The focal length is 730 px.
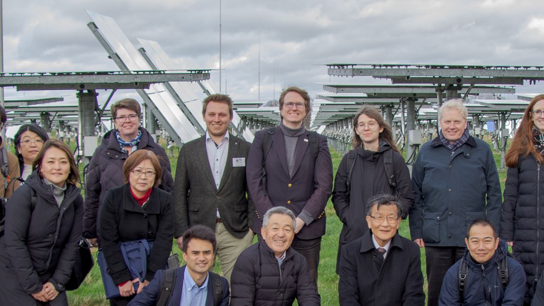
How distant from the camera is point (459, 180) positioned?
5.95 m

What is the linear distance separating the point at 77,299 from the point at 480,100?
30.2 metres

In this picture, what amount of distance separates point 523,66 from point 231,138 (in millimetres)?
8801

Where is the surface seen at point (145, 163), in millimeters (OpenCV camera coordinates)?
(-983, 92, 5804)

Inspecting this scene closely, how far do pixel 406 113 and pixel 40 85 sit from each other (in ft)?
48.2

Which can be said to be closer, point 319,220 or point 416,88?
point 319,220

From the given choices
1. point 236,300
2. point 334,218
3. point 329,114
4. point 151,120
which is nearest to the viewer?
point 236,300

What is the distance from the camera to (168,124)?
24410 millimetres

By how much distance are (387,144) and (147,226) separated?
6.89ft

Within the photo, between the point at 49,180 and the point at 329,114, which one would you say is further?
the point at 329,114

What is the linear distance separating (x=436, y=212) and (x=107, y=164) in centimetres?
294

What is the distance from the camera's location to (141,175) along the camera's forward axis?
580cm

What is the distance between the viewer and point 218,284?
5.29 meters

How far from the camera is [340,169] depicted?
6.29 meters

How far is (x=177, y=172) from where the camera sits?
20.8 ft

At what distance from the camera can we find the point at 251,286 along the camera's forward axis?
17.0ft

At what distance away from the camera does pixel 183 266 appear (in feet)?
17.8

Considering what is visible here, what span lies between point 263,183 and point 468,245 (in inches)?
72.2

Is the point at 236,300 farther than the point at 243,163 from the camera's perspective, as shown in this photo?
No

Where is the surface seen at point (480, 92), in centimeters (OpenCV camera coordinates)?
(624, -179, 2157)

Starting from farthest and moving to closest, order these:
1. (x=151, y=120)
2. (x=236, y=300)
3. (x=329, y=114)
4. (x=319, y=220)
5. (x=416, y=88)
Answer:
1. (x=329, y=114)
2. (x=151, y=120)
3. (x=416, y=88)
4. (x=319, y=220)
5. (x=236, y=300)

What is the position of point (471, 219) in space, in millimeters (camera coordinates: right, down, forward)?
(1637, 545, 5839)

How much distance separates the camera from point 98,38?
18986 millimetres
